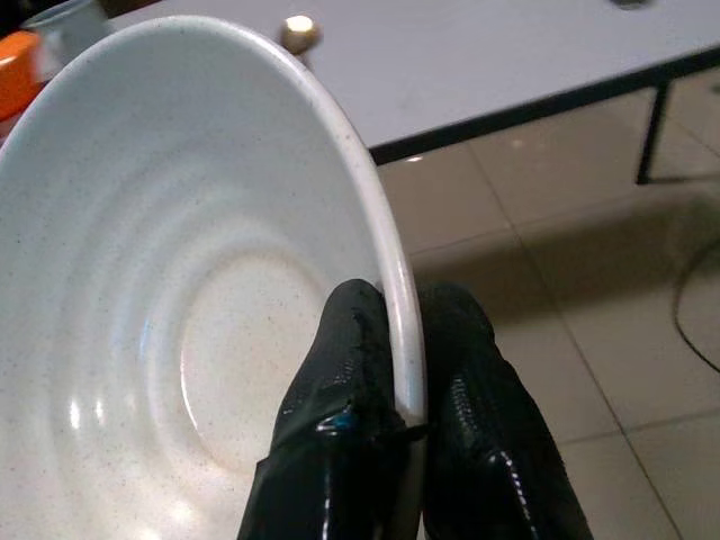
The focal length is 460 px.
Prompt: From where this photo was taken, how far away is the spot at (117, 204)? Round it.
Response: The depth is 0.15 m.

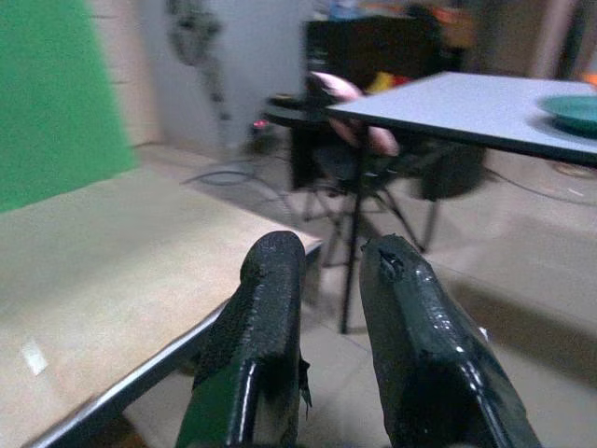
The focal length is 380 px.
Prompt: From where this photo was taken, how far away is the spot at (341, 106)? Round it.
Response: The depth is 0.90 m.

